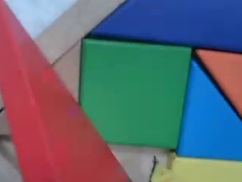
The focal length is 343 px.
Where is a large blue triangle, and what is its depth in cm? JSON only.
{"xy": [202, 5], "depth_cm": 10.5}
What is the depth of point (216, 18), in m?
0.106
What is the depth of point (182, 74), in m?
0.111
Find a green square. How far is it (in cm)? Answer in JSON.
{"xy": [133, 91], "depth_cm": 11.4}
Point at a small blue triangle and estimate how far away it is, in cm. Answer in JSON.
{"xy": [213, 126], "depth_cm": 11.6}
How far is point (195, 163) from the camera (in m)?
0.122
